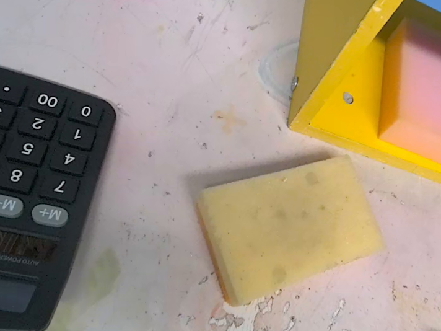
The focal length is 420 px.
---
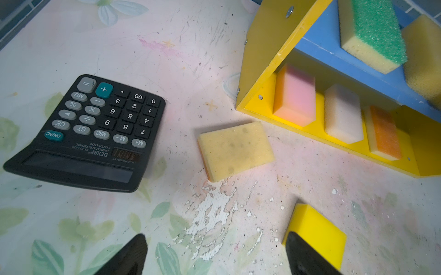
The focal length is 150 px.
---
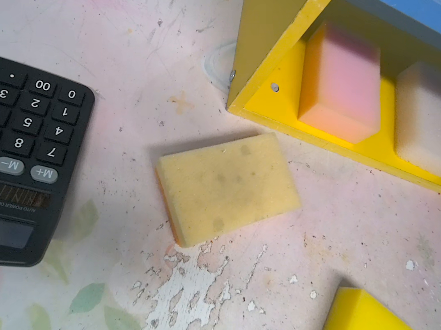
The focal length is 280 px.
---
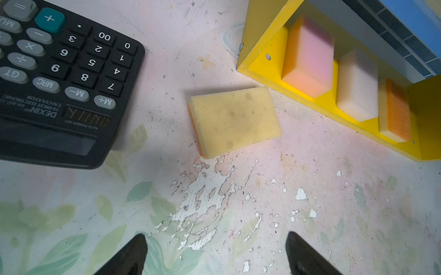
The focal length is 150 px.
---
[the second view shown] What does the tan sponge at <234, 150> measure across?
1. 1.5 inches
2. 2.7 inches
2
